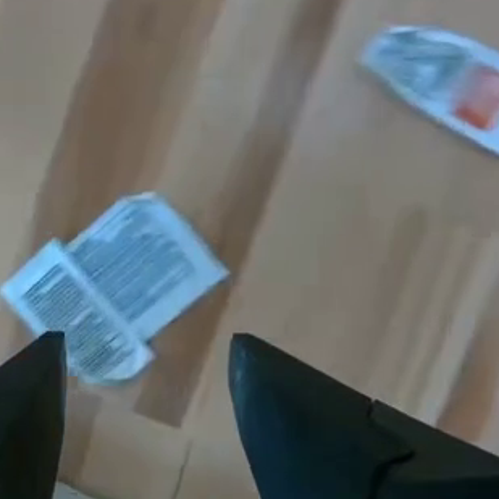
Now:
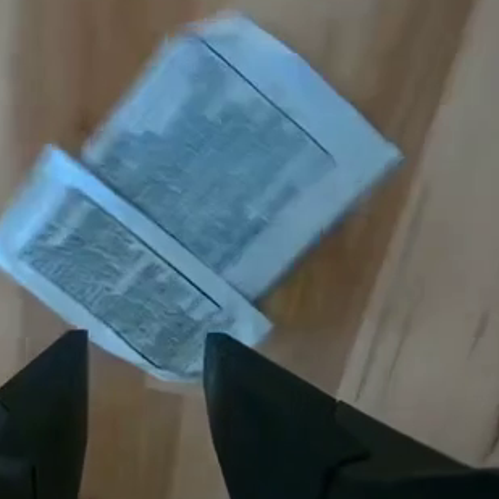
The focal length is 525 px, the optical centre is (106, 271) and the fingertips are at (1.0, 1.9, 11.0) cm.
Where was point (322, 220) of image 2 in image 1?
[187, 301]
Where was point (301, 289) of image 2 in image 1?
[172, 338]
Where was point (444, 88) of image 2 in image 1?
[251, 240]
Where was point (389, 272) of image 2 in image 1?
[220, 333]
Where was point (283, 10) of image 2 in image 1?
[176, 192]
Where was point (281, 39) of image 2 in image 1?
[173, 207]
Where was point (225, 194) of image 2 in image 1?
[137, 279]
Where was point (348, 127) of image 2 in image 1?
[203, 254]
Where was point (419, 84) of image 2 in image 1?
[239, 238]
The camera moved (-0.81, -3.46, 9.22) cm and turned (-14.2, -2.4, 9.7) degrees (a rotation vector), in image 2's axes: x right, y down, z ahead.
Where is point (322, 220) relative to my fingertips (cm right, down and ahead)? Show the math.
In image 1: (187, 301)
Lens distortion: small
Without the rotation = (187, 301) rotated by (14.2, 2.4, -9.7) degrees = (204, 153)
Disparity in x = 204 − 322 = -118 px
Pixels from centre = 204 − 106 = 98 px
Depth = (focal length × move right − pixels from centre × move ahead) / disparity = (525 × (-0.81) − 98 × 9.22) / (-118) = (-425.25 − 903.56) / (-118) = -1328.81 / (-118) = 11.3 cm
Right of the camera = (x − centre x) × depth / focal length = (322 − 106) × 11.3 / 525 = 4.6 cm
Down from the camera = (y − centre y) × depth / focal length = (220 − 271) × 11.3 / 525 = -1.1 cm
Offset = (right, down, depth) − fingertips = (4.6, -1.1, 11.3) − (1.0, 1.9, 11.0) = (3.6, -3.0, 0.3) cm
Between the fingers? no
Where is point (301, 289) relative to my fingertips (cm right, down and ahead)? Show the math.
In image 1: (172, 338)
Lens distortion: small
Without the rotation = (172, 338) rotated by (14.2, 2.4, -9.7) degrees = (194, 194)
Disparity in x = 194 − 301 = -107 px
Pixels from centre = 194 − 106 = 88 px
Depth = (focal length × move right − pixels from centre × move ahead) / disparity = (525 × (-0.81) − 88 × 9.22) / (-107) = (-425.25 − 811.36) / (-107) = -1236.61 / (-107) = 11.6 cm
Right of the camera = (x − centre x) × depth / focal length = (301 − 106) × 11.6 / 525 = 4.3 cm
Down from the camera = (y − centre y) × depth / focal length = (289 − 271) × 11.6 / 525 = 0.4 cm
Offset = (right, down, depth) − fingertips = (4.3, 0.4, 11.6) − (1.0, 1.9, 11.0) = (3.3, -1.5, 0.6) cm
Between the fingers? maybe
